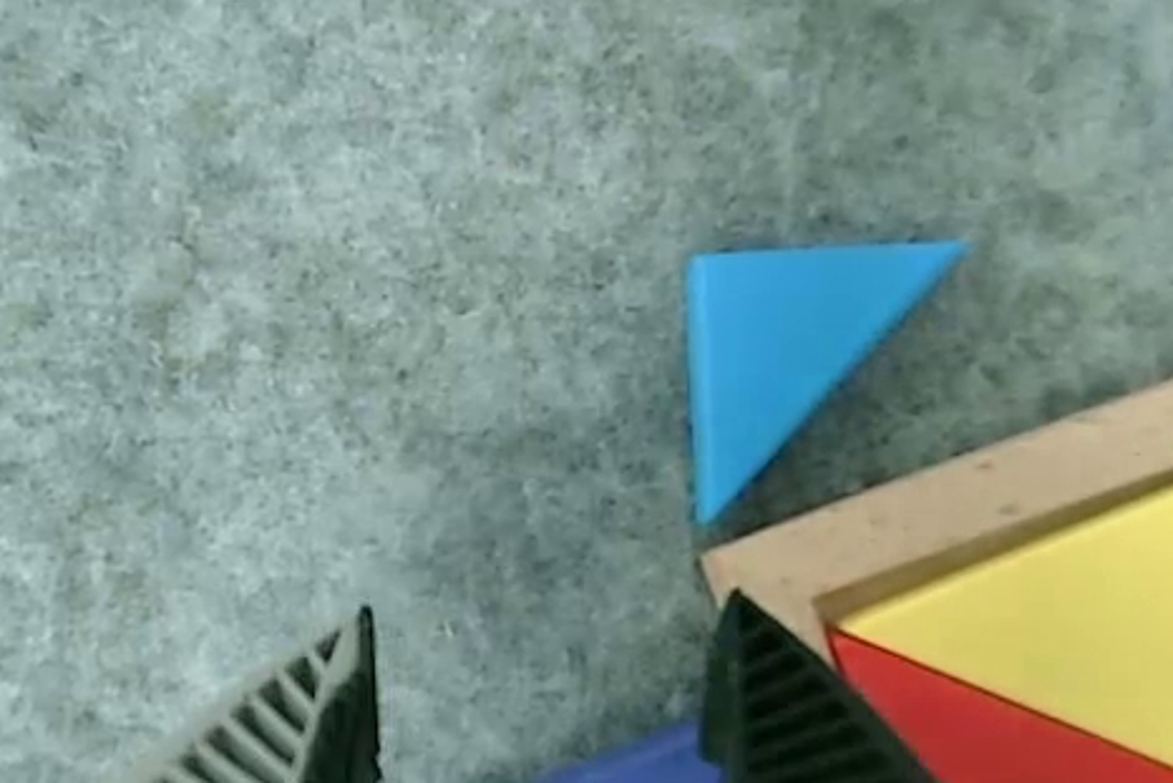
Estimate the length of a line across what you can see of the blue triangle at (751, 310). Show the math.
True span ≈ 2.4 cm
Edges: (693, 257), (835, 389)
Span in the image = √((835 - 693)² + (389 - 257)²) = 194 px
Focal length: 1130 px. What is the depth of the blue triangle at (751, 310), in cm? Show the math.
Depth = focal length × true span / span in the image = 1130 × 2.4 / 194 = 14.0 cm
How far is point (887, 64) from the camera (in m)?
0.156
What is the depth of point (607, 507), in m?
0.157
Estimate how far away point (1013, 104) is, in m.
0.155
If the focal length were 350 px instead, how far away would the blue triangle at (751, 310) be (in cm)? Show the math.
Depth = focal length × true span / span in the image = 350 × 2.4 / 194 = 4.3 cm
